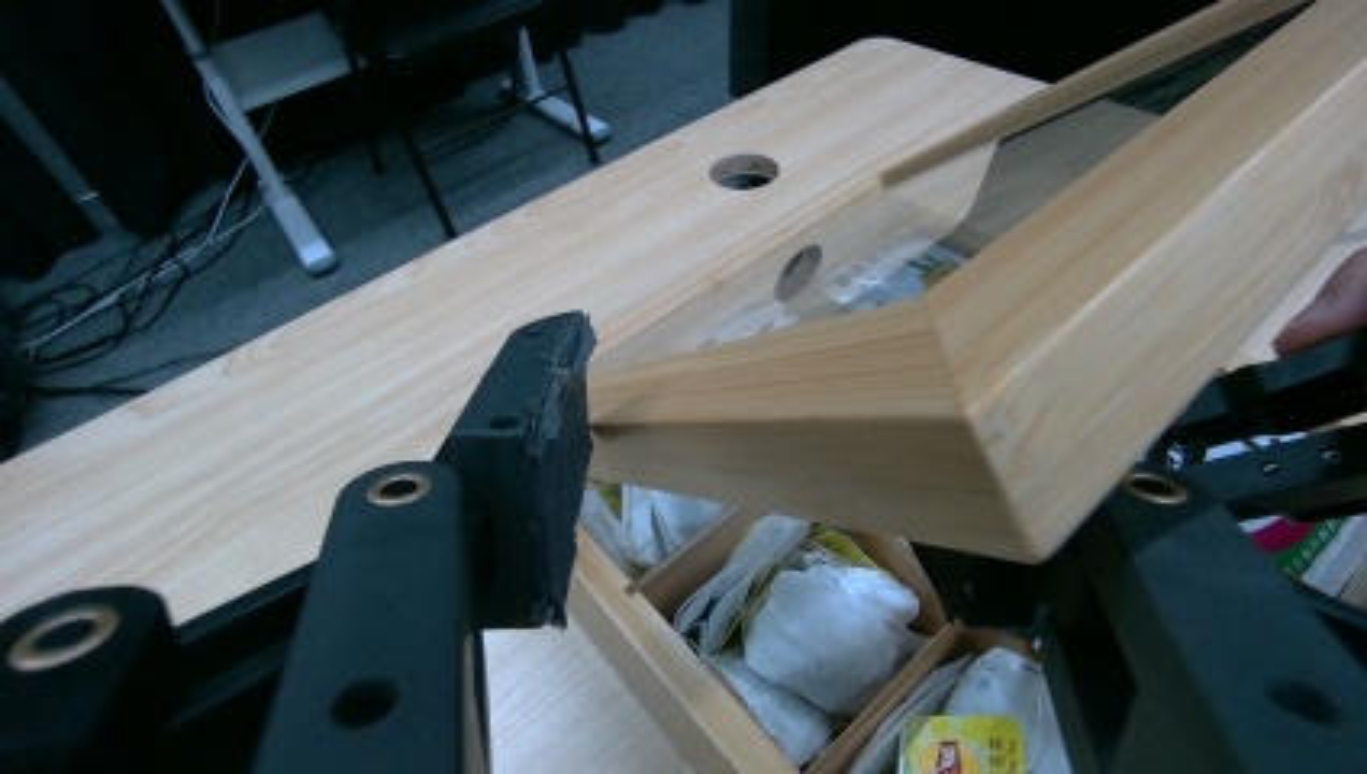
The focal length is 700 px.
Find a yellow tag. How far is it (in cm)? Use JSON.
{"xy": [975, 743], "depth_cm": 18.0}
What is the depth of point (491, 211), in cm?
175.7
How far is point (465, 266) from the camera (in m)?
0.455
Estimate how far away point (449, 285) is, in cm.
44.1
